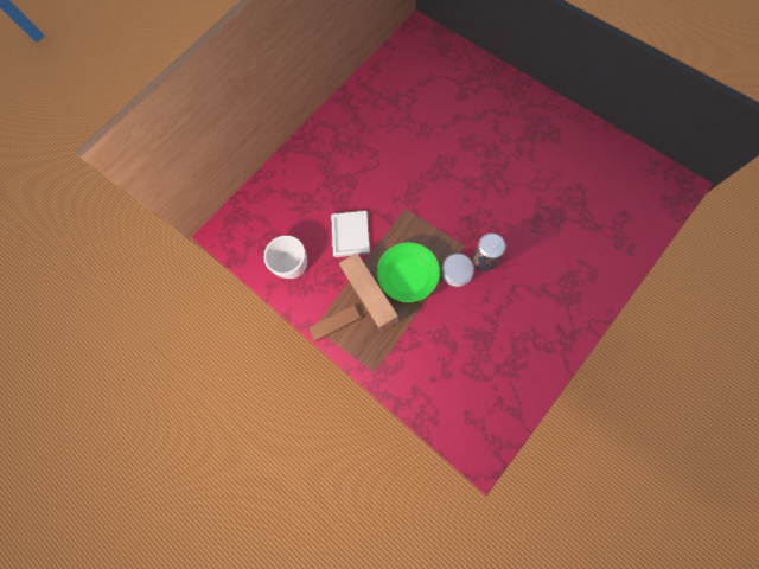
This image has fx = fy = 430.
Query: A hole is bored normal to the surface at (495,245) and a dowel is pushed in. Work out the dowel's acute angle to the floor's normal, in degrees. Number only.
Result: 0
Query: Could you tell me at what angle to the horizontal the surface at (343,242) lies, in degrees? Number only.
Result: 0
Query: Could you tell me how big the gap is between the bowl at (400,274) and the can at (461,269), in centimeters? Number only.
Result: 1.6
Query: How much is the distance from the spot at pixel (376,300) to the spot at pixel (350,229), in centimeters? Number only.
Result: 25.1
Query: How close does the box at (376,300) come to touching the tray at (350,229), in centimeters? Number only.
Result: 1.9
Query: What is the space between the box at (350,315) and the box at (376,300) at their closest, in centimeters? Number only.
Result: 2.3
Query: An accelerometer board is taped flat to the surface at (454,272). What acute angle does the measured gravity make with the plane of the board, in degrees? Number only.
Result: 90
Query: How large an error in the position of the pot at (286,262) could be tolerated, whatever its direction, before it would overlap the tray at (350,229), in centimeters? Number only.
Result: 7.3
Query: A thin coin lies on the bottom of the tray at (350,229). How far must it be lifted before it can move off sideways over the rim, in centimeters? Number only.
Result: 1.1
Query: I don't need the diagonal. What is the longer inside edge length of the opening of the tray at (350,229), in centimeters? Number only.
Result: 11.1
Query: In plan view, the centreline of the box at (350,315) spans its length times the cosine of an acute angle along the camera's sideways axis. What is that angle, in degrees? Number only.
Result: 27
